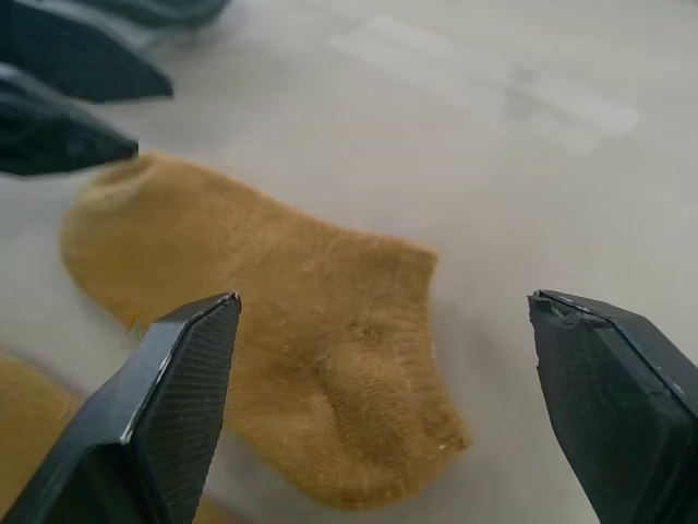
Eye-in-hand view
Input: hey which is further back, point 324,400 or point 299,274
Output: Point 299,274.
Input: Depth estimate for point 76,171, please. Answer in centimetres.
Output: 13.1cm.
Input: Does point 85,322 fall at a range of less than 10cm from the camera? Return a boolean.
Output: False
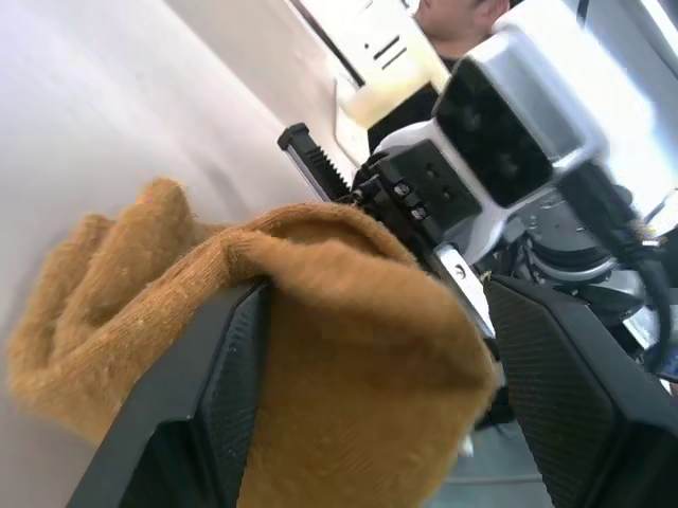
Input: Depth estimate for point 523,398, please. Answer in centimetres.
Output: 8.4cm.
Input: Does point 416,458 fall at a range of less than 7cm from the camera? Return a boolean.
Output: False
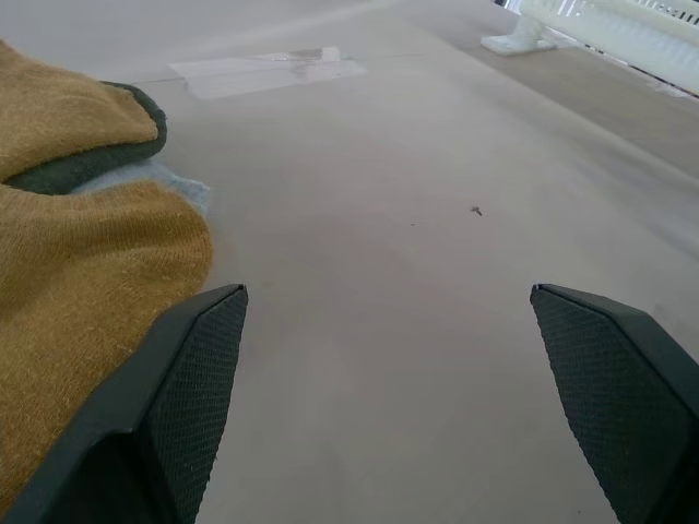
Input: Depth estimate for point 20,207, please. Answer in centimetres.
Output: 13.4cm.
Input: Does point 208,190 fall at a range of less than 9.3cm from the camera? Return a boolean.
Output: False
